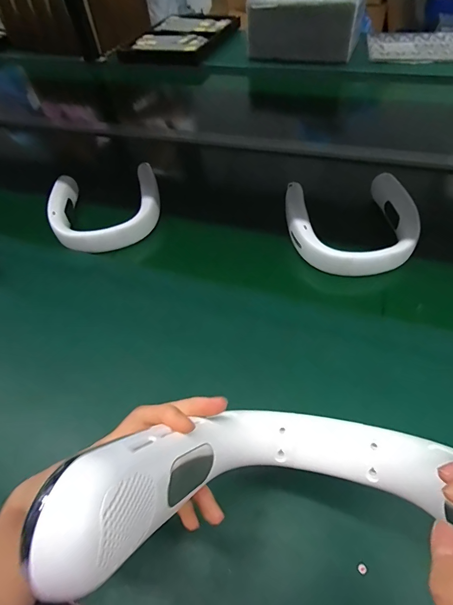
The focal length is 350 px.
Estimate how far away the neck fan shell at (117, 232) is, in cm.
63.8
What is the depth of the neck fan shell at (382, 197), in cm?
56.0
